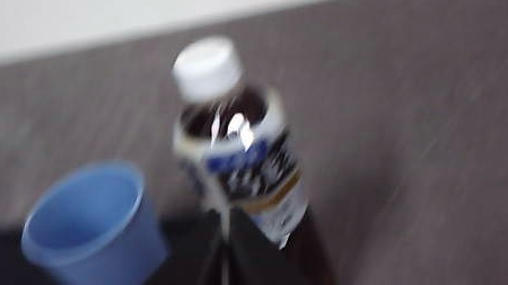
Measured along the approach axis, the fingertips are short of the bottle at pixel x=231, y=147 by 117 millimetres.
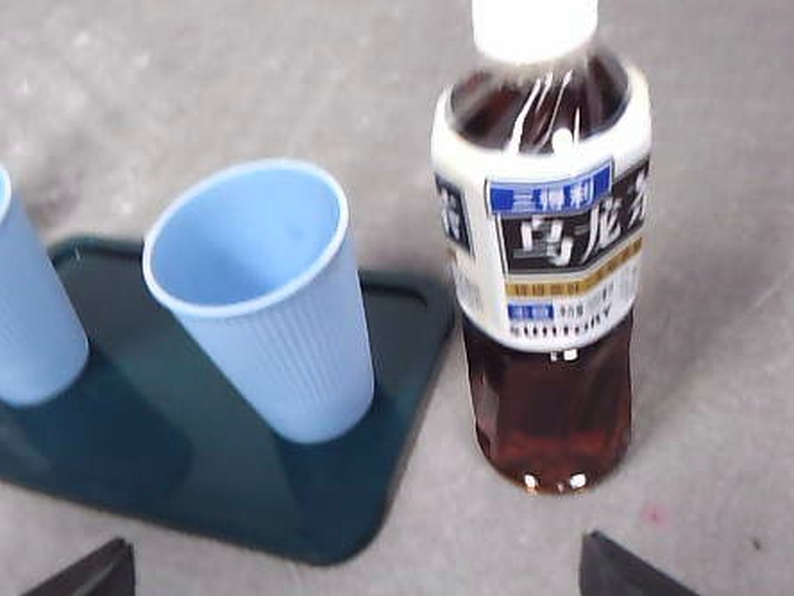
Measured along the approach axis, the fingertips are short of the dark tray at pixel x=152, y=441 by 256 millimetres.
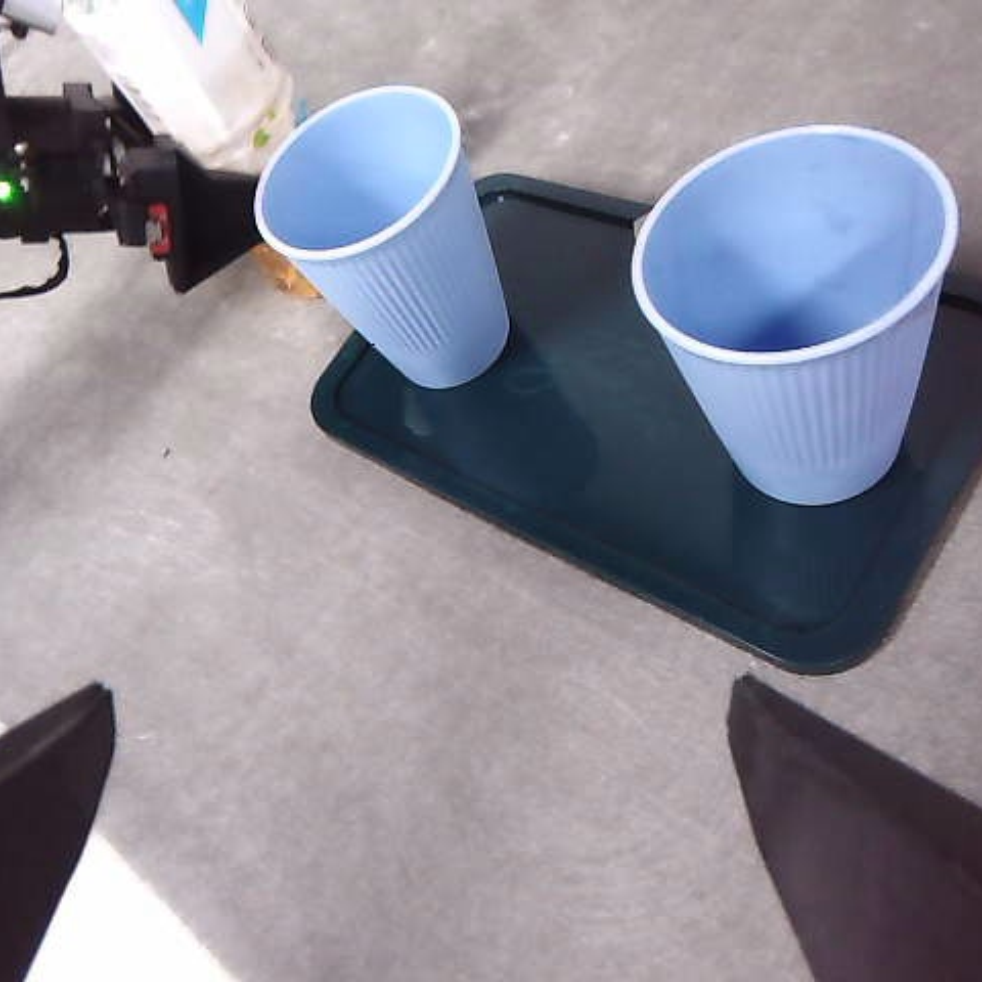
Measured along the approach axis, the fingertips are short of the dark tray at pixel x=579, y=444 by 256 millimetres.
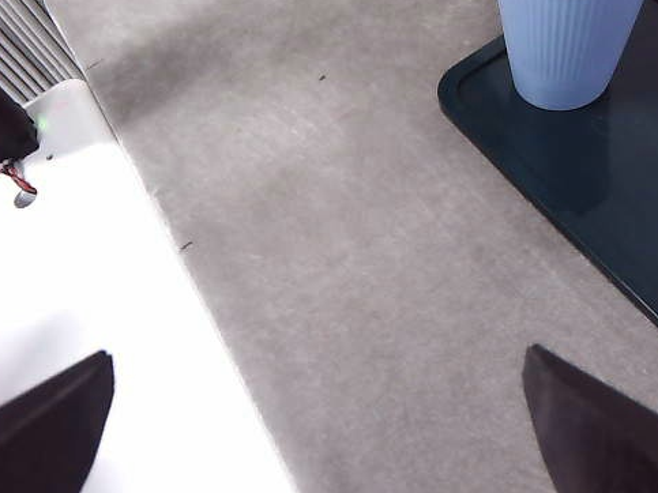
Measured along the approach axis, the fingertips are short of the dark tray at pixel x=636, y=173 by 225 millimetres.
